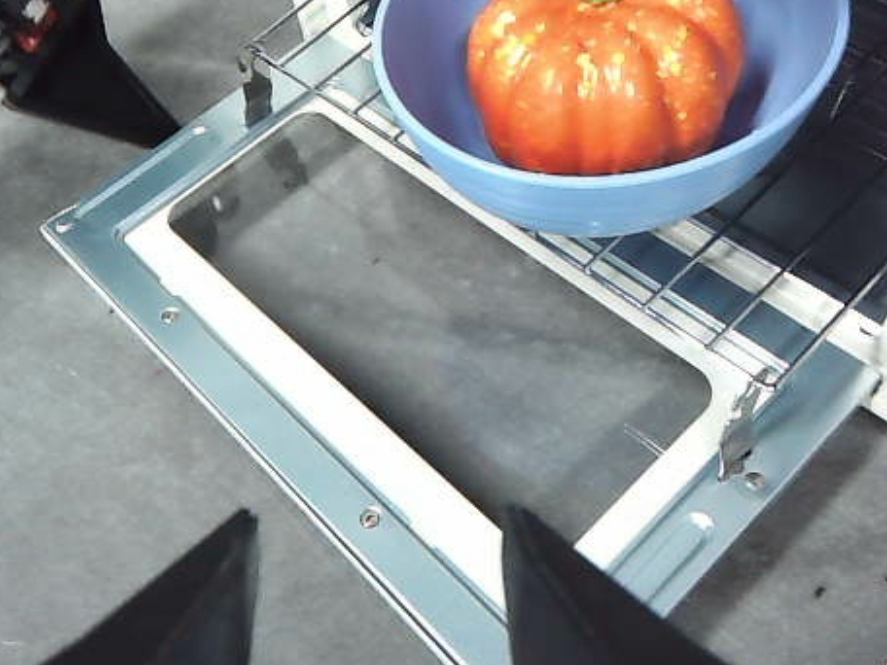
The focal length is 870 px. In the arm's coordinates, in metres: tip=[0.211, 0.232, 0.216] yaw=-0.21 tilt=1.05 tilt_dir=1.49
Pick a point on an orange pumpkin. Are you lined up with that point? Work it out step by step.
Orange pumpkin: at (603, 47)
Where the gripper would land if it went straight down: below the picture
Offset right in the picture ≈ 0.055 m
Offset up in the picture ≈ 0.161 m
Picture right, in the arm's axes = (cos(yaw), sin(yaw)) = (cos(-0.21), sin(-0.21)) = (0.978, -0.208)
Picture up, in the arm's axes = (-sin(yaw), cos(yaw)) = (0.208, 0.978)
Move = offset right · picture right + offset up · picture up = 0.055 · (0.978, -0.208) + 0.161 · (0.208, 0.978) = (0.087, 0.146) m
Target = tip + move = (0.211, 0.232) + (0.087, 0.146) = (0.298, 0.378) m
Distance to move = √(0.087² + 0.146²) = 0.170 m
Lined up (within 0.02 m)? 0.170 ≥ 0.02, so no
